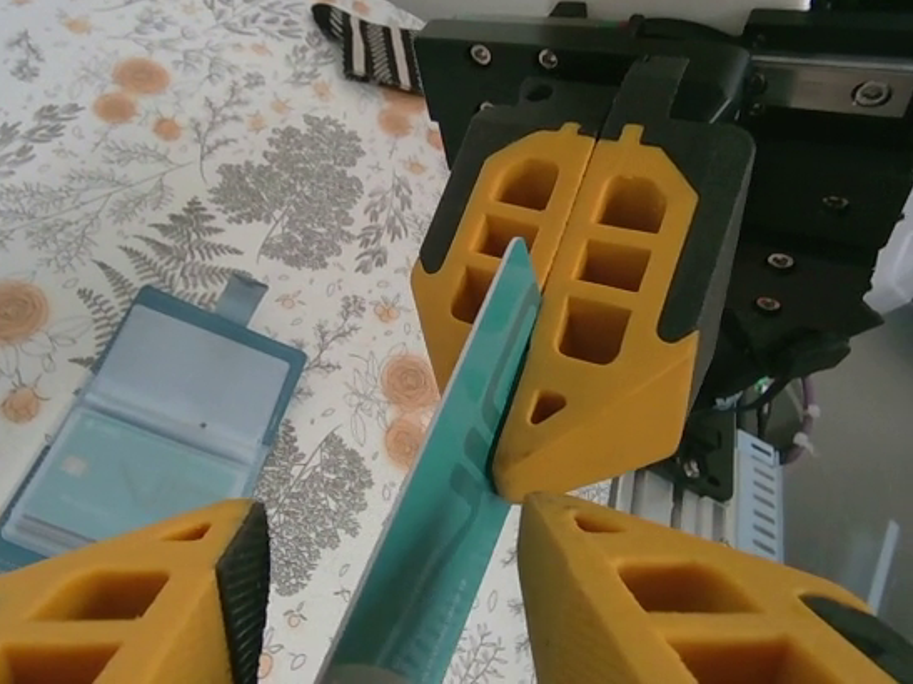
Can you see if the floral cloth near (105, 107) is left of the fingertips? yes
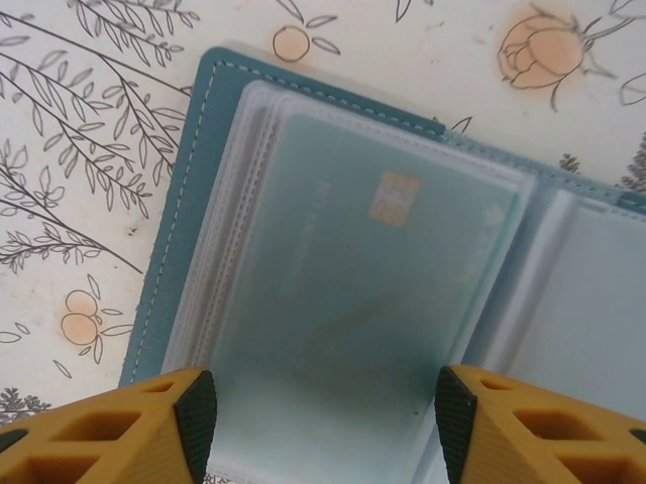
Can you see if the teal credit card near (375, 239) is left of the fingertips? no
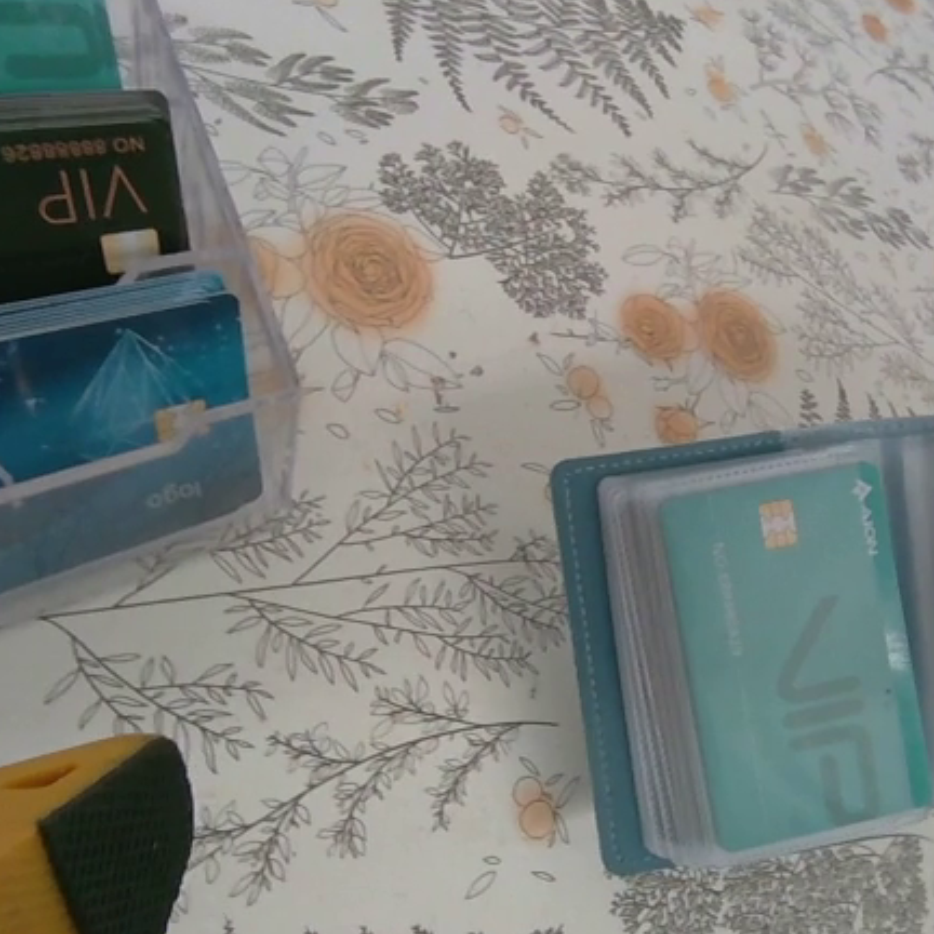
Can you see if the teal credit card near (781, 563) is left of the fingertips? no
